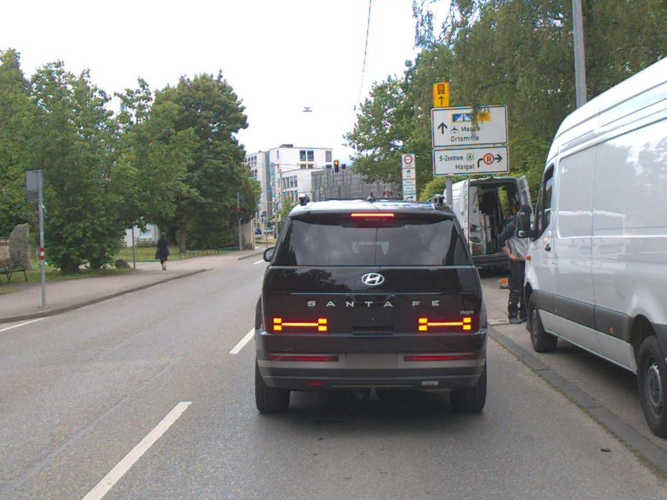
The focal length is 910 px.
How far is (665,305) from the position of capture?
20.4 feet

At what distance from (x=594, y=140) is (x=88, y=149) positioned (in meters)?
27.9

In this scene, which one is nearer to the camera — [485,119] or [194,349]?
[194,349]

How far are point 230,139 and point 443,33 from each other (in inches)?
1453

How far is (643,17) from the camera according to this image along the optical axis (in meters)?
19.1

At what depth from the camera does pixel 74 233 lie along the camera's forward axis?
3392 cm

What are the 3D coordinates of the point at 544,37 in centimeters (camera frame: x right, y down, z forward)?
(471, -452, 1994)

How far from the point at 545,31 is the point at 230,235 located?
55.7 m

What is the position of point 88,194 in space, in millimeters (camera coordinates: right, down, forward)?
(-9163, -2000, 34456)

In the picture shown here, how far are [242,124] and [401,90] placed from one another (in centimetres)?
1241

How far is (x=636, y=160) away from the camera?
6761 millimetres

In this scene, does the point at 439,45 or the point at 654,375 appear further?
the point at 439,45

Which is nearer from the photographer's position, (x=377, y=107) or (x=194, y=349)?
(x=194, y=349)

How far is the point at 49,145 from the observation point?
32.9 metres

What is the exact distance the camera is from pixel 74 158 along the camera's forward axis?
3215cm

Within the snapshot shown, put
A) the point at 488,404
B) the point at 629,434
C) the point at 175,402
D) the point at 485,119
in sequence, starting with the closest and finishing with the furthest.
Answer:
the point at 629,434, the point at 488,404, the point at 175,402, the point at 485,119

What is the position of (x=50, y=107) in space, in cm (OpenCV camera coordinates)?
(-1037, -501, 3371)

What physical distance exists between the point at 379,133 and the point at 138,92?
30844 mm

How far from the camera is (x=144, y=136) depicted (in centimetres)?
3593

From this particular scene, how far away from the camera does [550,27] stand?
1980cm

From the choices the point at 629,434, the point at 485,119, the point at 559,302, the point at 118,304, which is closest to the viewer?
the point at 629,434

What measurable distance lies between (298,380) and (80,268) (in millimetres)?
29551

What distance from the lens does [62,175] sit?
33.5m
